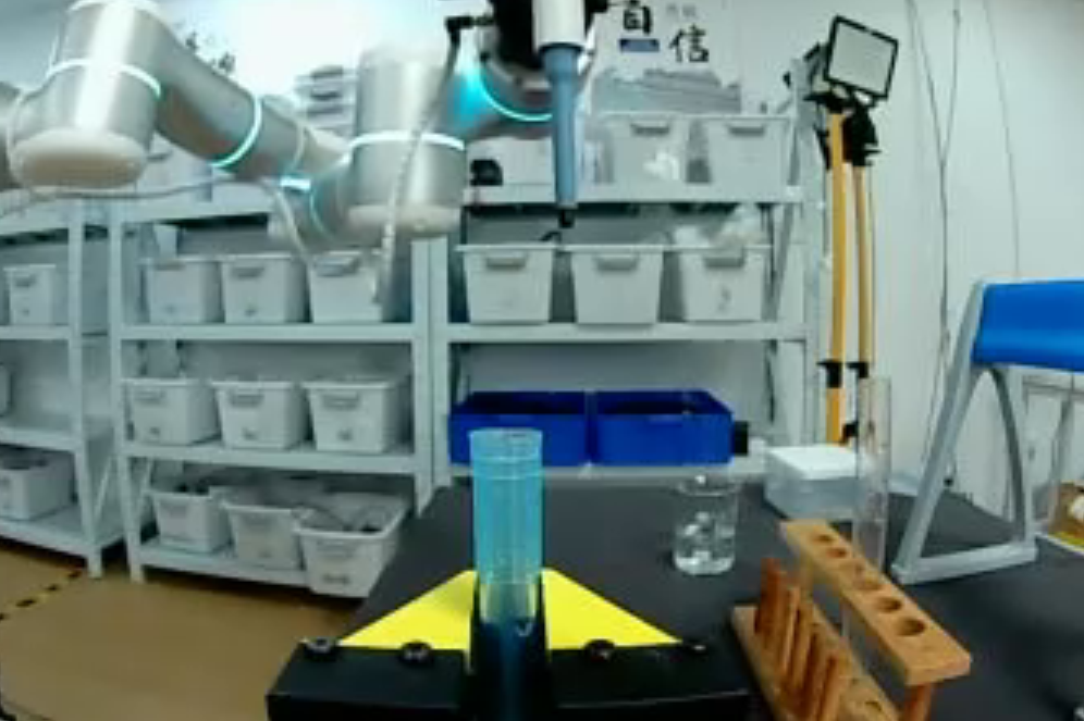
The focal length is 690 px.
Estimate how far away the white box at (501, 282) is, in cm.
203.9
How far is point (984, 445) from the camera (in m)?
2.47
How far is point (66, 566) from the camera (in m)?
2.24
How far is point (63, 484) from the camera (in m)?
2.58
